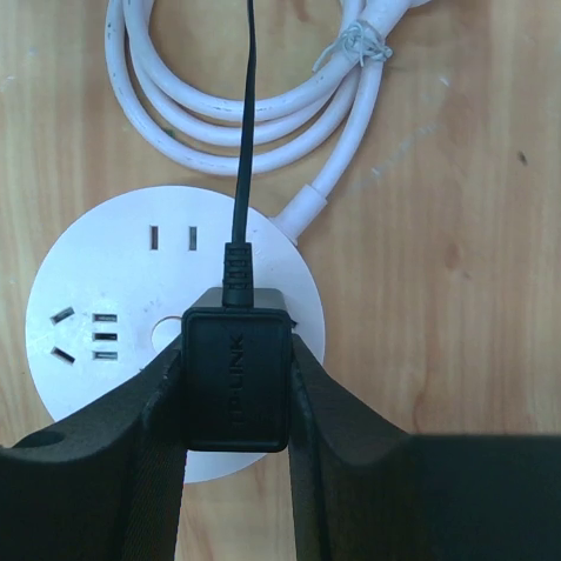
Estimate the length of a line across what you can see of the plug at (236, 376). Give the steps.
True size ≈ 3.4 cm
Opposite edges: (236, 308), (236, 451)
Size in the image = 451 − 308 = 143 px
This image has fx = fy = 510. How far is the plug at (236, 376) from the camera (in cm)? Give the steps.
Depth = focal length × true size ÷ size in the image = 510 × 3.4 ÷ 143 = 12.1 cm
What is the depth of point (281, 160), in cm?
18.8
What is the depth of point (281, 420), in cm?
11.9
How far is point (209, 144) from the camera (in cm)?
19.3
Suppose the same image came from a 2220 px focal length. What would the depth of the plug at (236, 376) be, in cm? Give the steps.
Depth = focal length × true size ÷ size in the image = 2220 × 3.4 ÷ 143 = 52.8 cm
